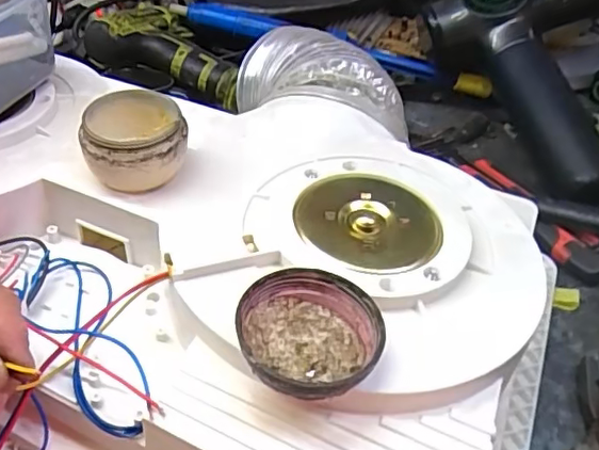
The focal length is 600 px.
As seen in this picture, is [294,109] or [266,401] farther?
[294,109]

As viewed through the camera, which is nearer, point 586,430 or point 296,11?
point 586,430

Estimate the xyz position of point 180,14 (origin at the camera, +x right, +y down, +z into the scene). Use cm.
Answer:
(-12.8, -22.7, 62.9)

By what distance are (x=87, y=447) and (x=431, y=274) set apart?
19.9 cm

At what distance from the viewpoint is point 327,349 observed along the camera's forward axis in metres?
0.28

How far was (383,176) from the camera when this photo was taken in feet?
1.23

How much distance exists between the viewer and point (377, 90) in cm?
44.9

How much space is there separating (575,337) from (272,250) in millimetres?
226

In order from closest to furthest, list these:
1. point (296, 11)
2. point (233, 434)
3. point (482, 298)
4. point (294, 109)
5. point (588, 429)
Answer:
point (233, 434), point (482, 298), point (588, 429), point (294, 109), point (296, 11)

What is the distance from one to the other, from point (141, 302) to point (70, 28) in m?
0.43

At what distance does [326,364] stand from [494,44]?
14.73 inches

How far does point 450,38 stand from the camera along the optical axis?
1.914ft

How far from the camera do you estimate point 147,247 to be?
354 mm

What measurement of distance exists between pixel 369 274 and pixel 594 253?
0.23 meters

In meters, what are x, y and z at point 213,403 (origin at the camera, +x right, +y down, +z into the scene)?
(-0.040, 0.081, 0.275)

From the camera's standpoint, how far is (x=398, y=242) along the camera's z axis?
334 mm

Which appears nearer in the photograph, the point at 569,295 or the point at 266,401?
the point at 266,401

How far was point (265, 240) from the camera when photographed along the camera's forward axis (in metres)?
0.33

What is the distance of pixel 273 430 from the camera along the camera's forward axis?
0.885ft

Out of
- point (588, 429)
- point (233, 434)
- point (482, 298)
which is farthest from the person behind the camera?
point (588, 429)

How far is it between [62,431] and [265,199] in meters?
0.17

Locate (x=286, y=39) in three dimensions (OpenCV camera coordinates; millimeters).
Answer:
(-12, -152, 491)

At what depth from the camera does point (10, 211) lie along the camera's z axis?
0.35m
